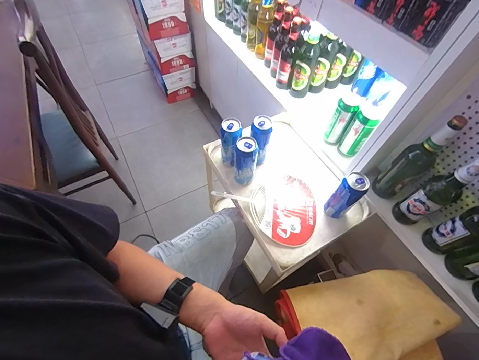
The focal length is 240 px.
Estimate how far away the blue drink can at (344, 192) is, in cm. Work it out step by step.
Endpoints: (325, 213), (365, 175)
Real size ~ 15.1 cm
Apparent size = sqrt((365 - 325)**2 + (213 - 175)**2) = 55 px
Distance from the camera = focal length * real size / apparent size = 240 * 15.1 / 55 = 65.9 cm
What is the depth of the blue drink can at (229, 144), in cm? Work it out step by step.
Endpoints: (230, 117), (230, 166)
Real size ~ 15.1 cm
Apparent size = 166 - 117 = 49 px
Distance from the camera = focal length * real size / apparent size = 240 * 15.1 / 49 = 74.0 cm
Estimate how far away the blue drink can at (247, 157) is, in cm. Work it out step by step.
Endpoints: (246, 136), (245, 185)
Real size ~ 14.7 cm
Apparent size = sqrt((246 - 245)**2 + (185 - 136)**2) = 49 px
Distance from the camera = focal length * real size / apparent size = 240 * 14.7 / 49 = 72.0 cm
